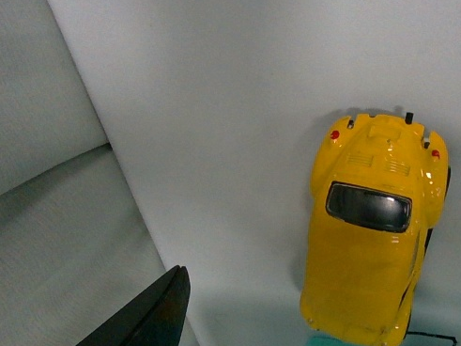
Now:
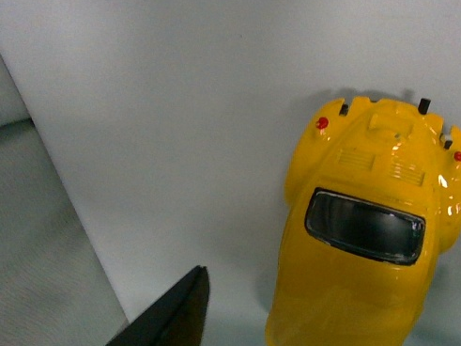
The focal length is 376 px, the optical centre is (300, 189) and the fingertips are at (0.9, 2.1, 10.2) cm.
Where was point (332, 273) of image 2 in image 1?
[347, 243]
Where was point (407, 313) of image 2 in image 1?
[404, 269]
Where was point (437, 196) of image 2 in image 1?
[421, 183]
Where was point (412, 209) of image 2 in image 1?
[402, 192]
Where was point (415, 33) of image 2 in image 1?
[399, 66]
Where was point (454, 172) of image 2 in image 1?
[432, 165]
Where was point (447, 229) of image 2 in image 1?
[431, 207]
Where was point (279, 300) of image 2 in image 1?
[310, 269]
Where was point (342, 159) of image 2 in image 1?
[350, 160]
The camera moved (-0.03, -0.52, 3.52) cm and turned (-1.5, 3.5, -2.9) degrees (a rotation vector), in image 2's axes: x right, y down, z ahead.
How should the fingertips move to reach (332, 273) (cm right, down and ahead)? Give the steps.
Same point in image 1: (347, 243)
Lens distortion: small
Corrected for the turn = (347, 243) rotated by (1.5, -3.5, 2.9) degrees = (321, 234)
Parallax in y = 234 − 273 = -39 px
Pixels from centre = 234 − 189 = 45 px
Depth = (focal length × move down − pixels from centre × move ahead) ÷ parallax = (376 × (-0.52) − 45 × 3.52) ÷ (-39) = (-195.52 − 158.4) ÷ (-39) = -353.92 ÷ (-39) = 9.1 cm
Right of the camera = (x − centre x) × depth ÷ focal length = (332 − 300) × 9.1 ÷ 376 = 0.8 cm
Down from the camera = (y − centre y) × depth ÷ focal length = (273 − 189) × 9.1 ÷ 376 = 2.0 cm
Offset = (right, down, depth) − fingertips = (0.8, 2.0, 9.1) − (0.9, 2.1, 10.2) = (-0.1, -0.1, -1.1) cm
Would closing now pinch that exact spot? yes
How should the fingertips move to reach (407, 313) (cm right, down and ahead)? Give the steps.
Same point in image 1: (404, 269)
Lens distortion: small
Corrected for the turn = (404, 269) rotated by (1.5, -3.5, 2.9) degrees = (375, 262)
Parallax in y = 262 − 313 = -51 px
Pixels from centre = 262 − 189 = 73 px
Depth = (focal length × move down − pixels from centre × move ahead) ÷ parallax = (376 × (-0.52) − 73 × 3.52) ÷ (-51) = (-195.52 − 256.96) ÷ (-51) = -452.48 ÷ (-51) = 8.9 cm
Right of the camera = (x − centre x) × depth ÷ focal length = (407 − 300) × 8.9 ÷ 376 = 2.5 cm
Down from the camera = (y − centre y) × depth ÷ focal length = (313 − 189) × 8.9 ÷ 376 = 2.9 cm
Offset = (right, down, depth) − fingertips = (2.5, 2.9, 8.9) − (0.9, 2.1, 10.2) = (1.6, 0.8, -1.3) cm
Would closing now pinch that exact spot? yes
